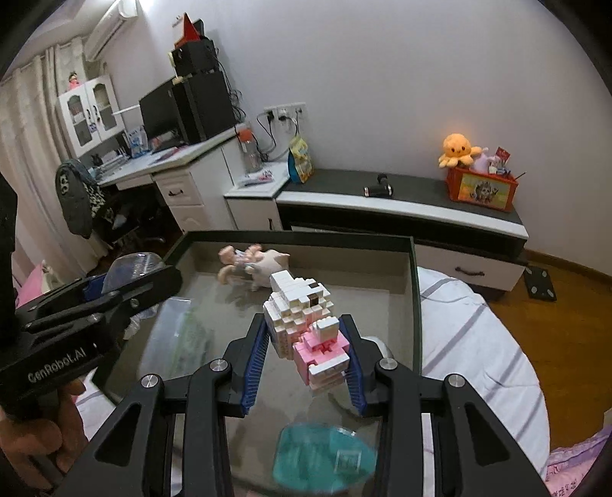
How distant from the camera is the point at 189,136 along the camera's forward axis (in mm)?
997

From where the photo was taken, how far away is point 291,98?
1.021 metres

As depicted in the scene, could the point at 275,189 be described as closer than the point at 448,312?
No

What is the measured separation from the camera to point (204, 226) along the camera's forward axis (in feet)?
3.784

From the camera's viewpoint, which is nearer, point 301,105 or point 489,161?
point 489,161

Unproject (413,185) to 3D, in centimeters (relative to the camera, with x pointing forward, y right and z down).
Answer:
(99.2, 53.2, -36.6)

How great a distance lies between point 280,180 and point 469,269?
39.25 inches

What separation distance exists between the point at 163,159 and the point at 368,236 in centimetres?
119.4

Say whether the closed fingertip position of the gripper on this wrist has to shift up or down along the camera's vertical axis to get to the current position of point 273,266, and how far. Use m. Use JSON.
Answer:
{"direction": "up", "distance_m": 0.032}

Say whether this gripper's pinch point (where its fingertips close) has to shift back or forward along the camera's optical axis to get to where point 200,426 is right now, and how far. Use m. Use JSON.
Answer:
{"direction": "back", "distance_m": 0.083}

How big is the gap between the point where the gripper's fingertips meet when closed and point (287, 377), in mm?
91

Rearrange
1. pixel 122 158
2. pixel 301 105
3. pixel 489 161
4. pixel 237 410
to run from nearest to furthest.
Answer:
pixel 237 410
pixel 489 161
pixel 301 105
pixel 122 158

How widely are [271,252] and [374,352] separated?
0.584ft

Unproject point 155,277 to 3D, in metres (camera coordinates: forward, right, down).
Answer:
(0.112, -0.080, 0.008)

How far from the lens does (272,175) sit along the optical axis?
1.179 m

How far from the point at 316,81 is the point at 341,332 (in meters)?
1.223

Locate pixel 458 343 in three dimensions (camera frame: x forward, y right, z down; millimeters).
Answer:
(177, 147, 77)

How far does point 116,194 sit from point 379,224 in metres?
1.755

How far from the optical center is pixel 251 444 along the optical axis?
148 millimetres

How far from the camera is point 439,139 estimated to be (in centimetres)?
88.1

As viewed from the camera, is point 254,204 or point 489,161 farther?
point 254,204

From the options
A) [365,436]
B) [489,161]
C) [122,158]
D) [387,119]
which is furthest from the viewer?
[122,158]

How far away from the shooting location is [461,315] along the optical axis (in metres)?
0.197

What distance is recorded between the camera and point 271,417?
0.165 m

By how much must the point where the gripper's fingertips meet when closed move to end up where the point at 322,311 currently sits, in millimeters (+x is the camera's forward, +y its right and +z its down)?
(-23, 9, -14)

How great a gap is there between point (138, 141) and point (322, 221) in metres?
1.863

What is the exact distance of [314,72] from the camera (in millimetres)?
876
